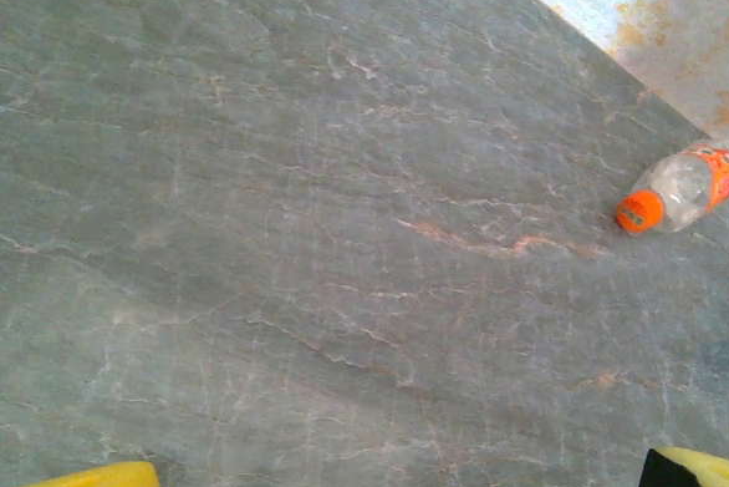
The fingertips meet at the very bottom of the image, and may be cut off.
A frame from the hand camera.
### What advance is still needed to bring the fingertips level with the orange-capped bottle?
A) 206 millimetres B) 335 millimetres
B) 335 millimetres

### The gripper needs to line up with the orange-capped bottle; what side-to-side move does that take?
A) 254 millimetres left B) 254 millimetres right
B) 254 millimetres right

